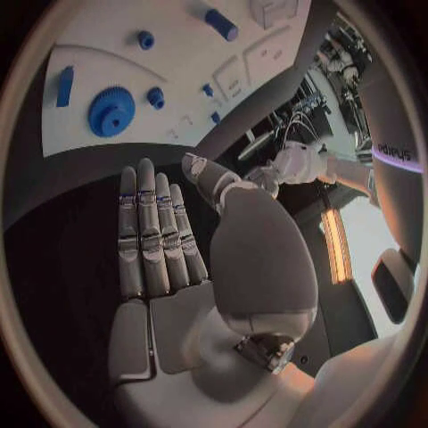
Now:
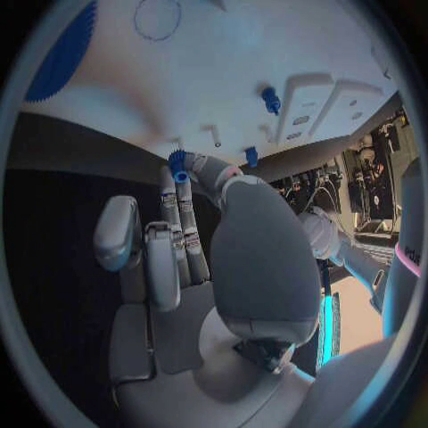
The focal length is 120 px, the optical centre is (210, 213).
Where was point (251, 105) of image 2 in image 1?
[200, 96]
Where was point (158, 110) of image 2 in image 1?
[159, 122]
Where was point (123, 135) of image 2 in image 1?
[144, 140]
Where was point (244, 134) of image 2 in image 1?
[205, 109]
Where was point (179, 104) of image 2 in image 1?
[167, 116]
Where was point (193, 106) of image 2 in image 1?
[173, 113]
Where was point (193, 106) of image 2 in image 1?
[174, 113]
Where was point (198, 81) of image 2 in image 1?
[172, 104]
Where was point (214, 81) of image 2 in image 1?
[179, 100]
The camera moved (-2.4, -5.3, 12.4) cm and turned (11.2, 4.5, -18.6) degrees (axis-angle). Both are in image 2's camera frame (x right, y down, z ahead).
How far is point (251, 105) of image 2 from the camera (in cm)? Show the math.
Match in image 1: (200, 96)
Lens distortion: too large to triangulate
Estimated depth ~ 10.1 cm
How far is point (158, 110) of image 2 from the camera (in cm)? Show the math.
Match in image 1: (159, 122)
Lens distortion: too large to triangulate
Estimated depth ~ 8.2 cm
